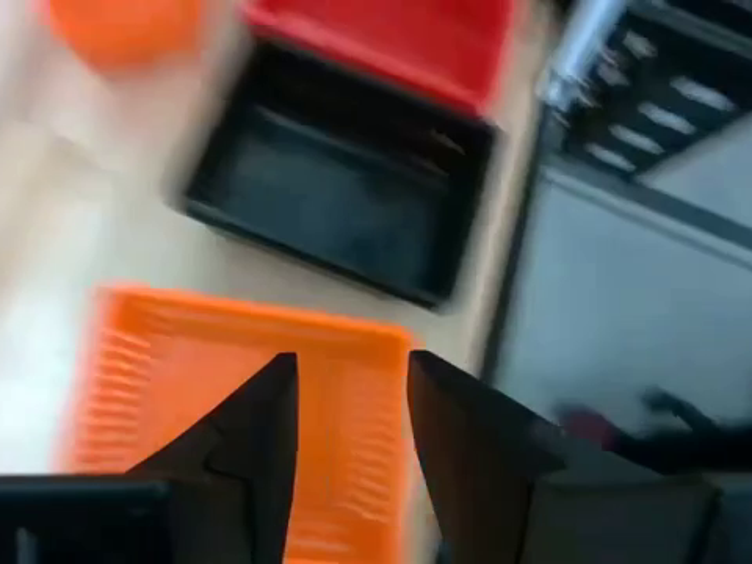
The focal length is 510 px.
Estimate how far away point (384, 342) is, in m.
0.259
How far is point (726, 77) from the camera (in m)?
0.464
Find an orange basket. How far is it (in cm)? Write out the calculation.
Pixel: (121, 32)
Endpoints: (58, 35), (198, 35)
Size in pixels = 198 - 58 = 140 px
Actual size ≈ 9.8 cm
Depth = focal length × actual size / size in pixels = 510 × 9.8 / 140 = 35.7 cm
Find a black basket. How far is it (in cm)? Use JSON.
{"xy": [343, 165], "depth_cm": 35.2}
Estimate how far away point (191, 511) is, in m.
0.039
